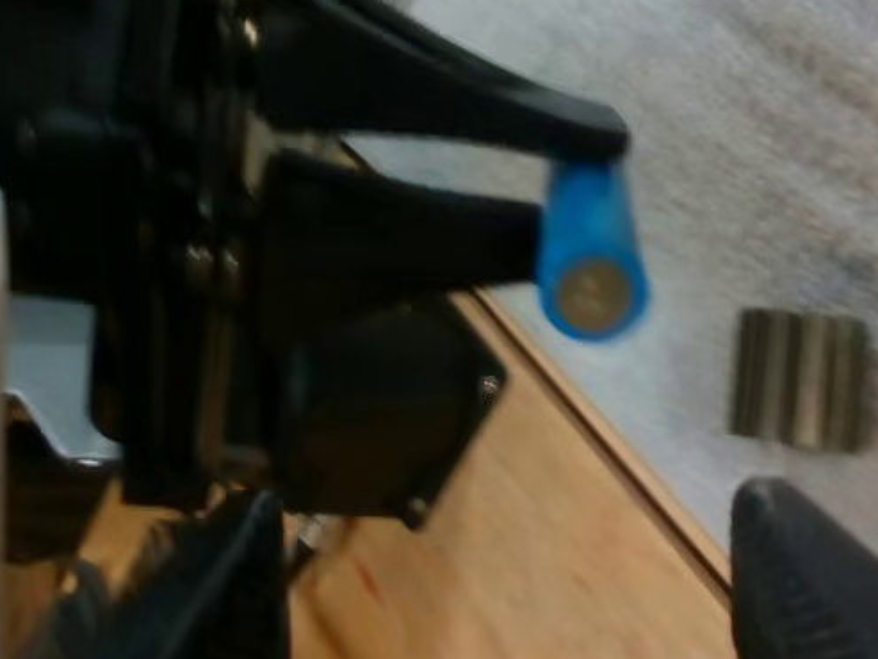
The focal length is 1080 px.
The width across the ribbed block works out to 4 centimetres.
